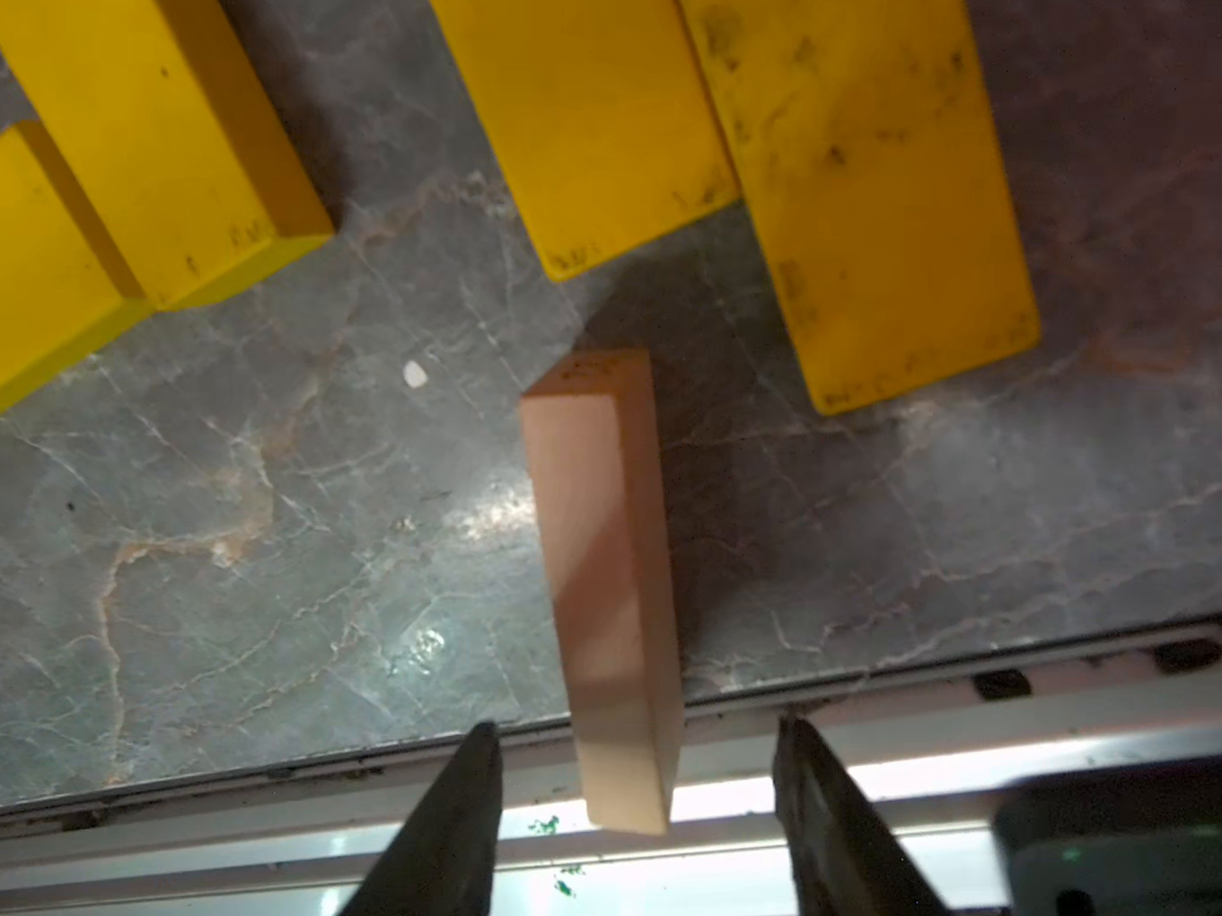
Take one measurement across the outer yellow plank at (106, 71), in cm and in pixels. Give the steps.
True size ≈ 3.3 cm
Opposite edges: (38, 112), (219, 5)
Size in pixels = √((219 − 38)² + (112 − 5)²) = 210 px
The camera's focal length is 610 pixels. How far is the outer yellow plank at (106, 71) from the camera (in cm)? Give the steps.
Depth = focal length × true size ÷ size in pixels = 610 × 3.3 ÷ 210 = 9.6 cm
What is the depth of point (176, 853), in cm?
17.5
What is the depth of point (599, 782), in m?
0.103
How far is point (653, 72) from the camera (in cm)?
8.1
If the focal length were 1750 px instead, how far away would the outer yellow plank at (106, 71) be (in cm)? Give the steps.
Depth = focal length × true size ÷ size in pixels = 1750 × 3.3 ÷ 210 = 27.5 cm
